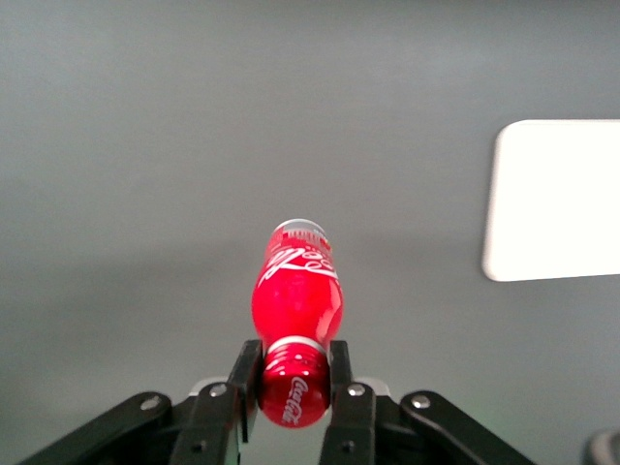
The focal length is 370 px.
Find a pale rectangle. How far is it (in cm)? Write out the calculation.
Pixel: (553, 200)
Endpoints: (551, 120), (551, 278)
Size in the image = 278 - 120 = 158 px
True size ~ 25.9 cm
Depth = focal length * true size / size in the image = 370 * 25.9 / 158 = 60.7 cm
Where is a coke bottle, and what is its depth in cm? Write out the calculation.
Pixel: (294, 294)
Endpoints: (254, 324), (340, 324)
Size in the image = 340 - 254 = 86 px
True size ~ 4.3 cm
Depth = focal length * true size / size in the image = 370 * 4.3 / 86 = 18.5 cm
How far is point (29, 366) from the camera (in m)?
0.550
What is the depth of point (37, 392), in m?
0.562
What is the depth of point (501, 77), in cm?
53.4
